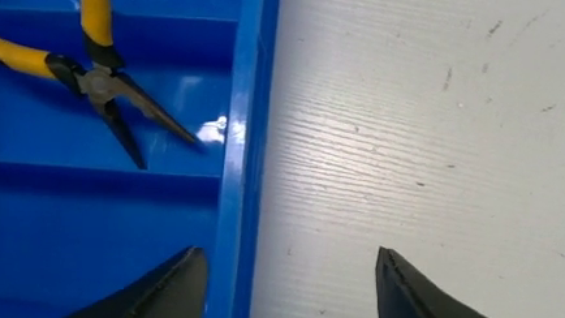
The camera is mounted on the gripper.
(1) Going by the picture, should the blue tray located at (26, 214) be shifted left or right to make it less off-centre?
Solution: Right
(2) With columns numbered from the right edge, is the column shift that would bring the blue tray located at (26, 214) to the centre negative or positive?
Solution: Negative
